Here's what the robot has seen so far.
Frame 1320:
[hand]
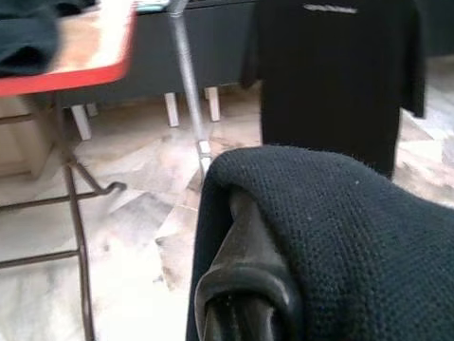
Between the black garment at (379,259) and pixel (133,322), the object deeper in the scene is pixel (133,322).
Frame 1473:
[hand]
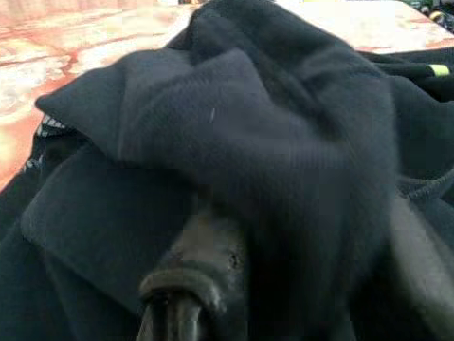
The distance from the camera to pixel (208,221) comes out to 6.2 centimeters.
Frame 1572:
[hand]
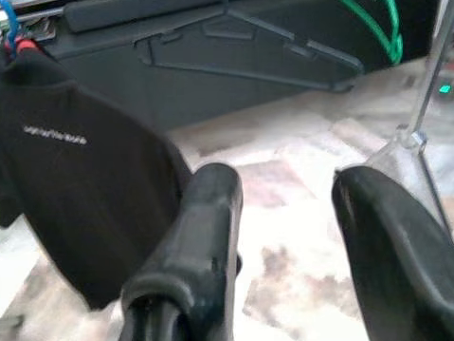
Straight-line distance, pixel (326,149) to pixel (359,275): 131.1 centimeters.
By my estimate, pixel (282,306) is 94.8 centimeters from the camera.
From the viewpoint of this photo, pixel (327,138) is 140.1 centimeters away.
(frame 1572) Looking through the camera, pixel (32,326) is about 100.0 centimeters away.
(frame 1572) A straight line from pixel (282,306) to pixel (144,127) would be 67.7 centimeters long.
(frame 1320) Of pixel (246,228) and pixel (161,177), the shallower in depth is pixel (246,228).
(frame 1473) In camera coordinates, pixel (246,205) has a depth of 6.3 centimeters.
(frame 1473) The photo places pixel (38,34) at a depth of 55.6 centimeters.
